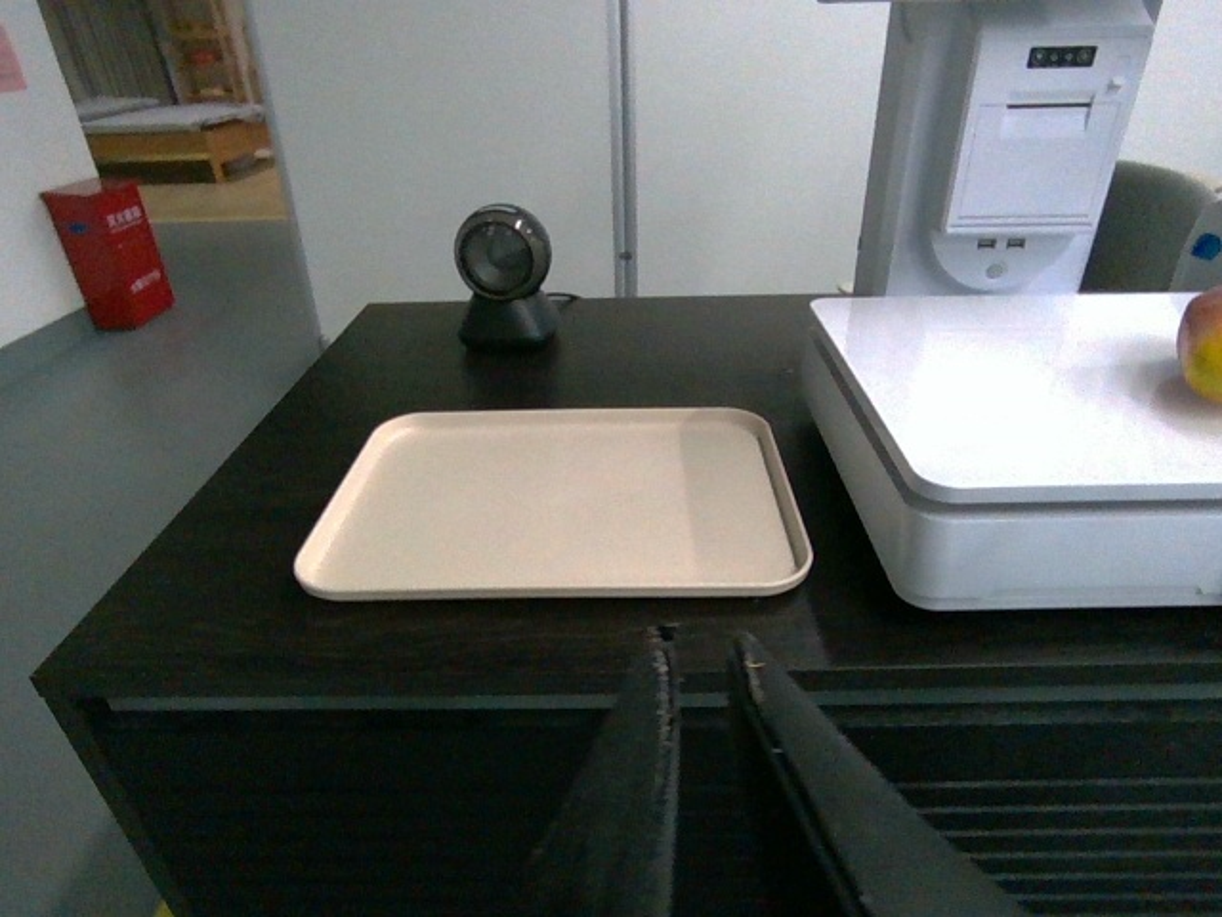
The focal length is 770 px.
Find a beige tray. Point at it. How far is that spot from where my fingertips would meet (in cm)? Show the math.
Where the fingertips would meet: pixel (695, 648), depth ≈ 10.0 cm
Beige tray: pixel (669, 501), depth ≈ 51.2 cm
Forward = object depth - fingertip depth = 51.2 - 10.0 = 41.2 cm
Right of the fingertips ≈ 1.8 cm
Down from the fingertips ≈ -0.5 cm
Distance = √(forward² + right² + down²) = √(41.2² + 1.8² + (-0.5)²) = 41.2 cm
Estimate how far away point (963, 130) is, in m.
0.570
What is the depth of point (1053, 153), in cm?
57.8
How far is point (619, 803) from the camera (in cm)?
6.8
